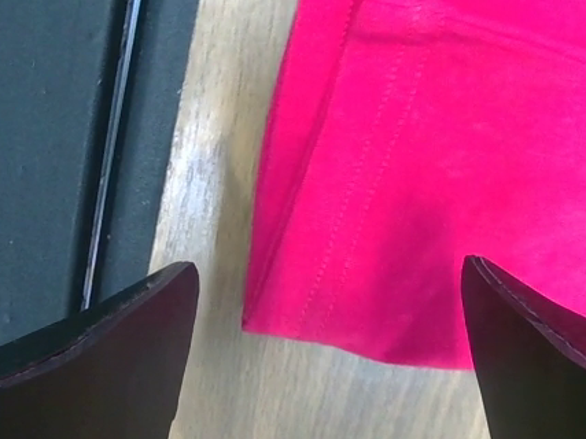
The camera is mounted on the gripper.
1. i need the depth for the spot at pixel (365, 365)
Tell me briefly.
The spot at pixel (365, 365) lies at roughly 18 centimetres from the camera.
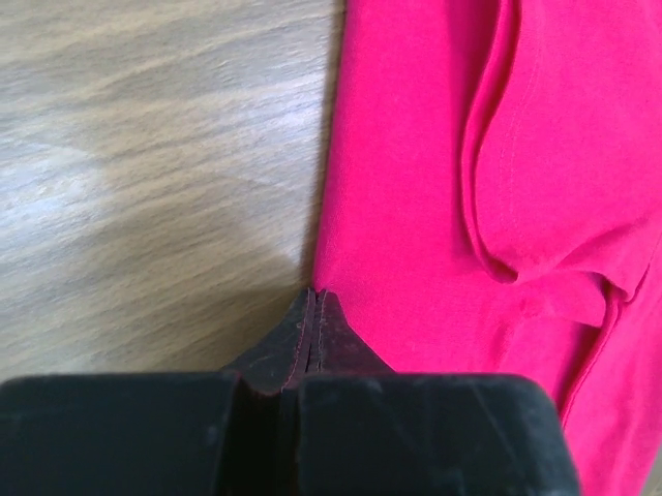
2. i need the depth for the spot at pixel (468, 248)
Tell me briefly.
The spot at pixel (468, 248) lies at roughly 17 centimetres from the camera.
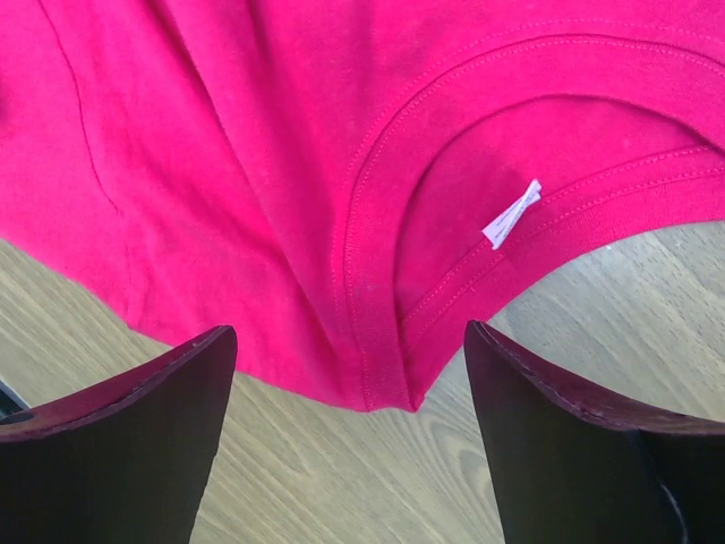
3. i need the depth for the spot at pixel (177, 404)
Tell me briefly.
The spot at pixel (177, 404) lies at roughly 10 centimetres from the camera.
